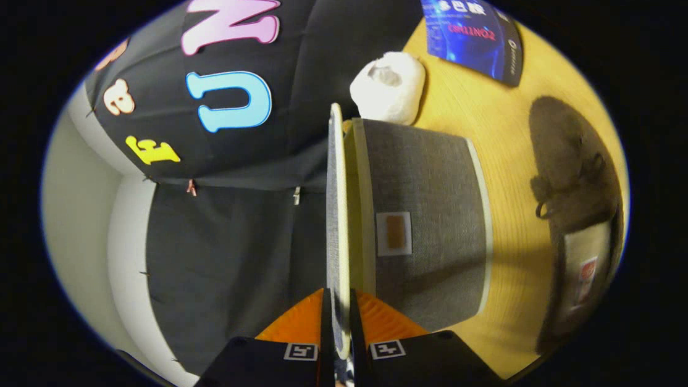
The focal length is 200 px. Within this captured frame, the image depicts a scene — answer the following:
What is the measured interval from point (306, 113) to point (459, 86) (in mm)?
564

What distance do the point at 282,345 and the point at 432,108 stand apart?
0.430m

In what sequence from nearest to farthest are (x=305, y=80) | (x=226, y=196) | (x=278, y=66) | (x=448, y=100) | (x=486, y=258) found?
(x=486, y=258) → (x=448, y=100) → (x=278, y=66) → (x=305, y=80) → (x=226, y=196)

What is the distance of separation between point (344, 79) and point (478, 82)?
444mm

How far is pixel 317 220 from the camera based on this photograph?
1.101m

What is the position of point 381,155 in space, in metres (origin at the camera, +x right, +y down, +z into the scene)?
(0.037, -0.043, 0.191)

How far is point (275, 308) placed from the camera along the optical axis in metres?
0.835

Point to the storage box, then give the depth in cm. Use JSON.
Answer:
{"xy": [426, 223], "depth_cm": 18.1}

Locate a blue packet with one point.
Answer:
[469,32]

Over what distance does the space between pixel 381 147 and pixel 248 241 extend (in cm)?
101.1

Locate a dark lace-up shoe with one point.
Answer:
(574, 186)

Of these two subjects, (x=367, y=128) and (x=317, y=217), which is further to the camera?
(x=317, y=217)

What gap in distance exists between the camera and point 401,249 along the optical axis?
0.168 m

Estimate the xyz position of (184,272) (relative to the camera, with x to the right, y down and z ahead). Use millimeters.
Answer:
(-907, 493, 793)

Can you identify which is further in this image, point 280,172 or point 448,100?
point 280,172

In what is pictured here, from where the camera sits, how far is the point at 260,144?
84.3 cm

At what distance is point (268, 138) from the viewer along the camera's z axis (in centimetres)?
81.2

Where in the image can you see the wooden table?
(506, 131)

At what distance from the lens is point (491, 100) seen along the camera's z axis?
0.628 feet

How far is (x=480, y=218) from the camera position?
0.201 metres

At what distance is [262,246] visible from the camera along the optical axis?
38.44 inches
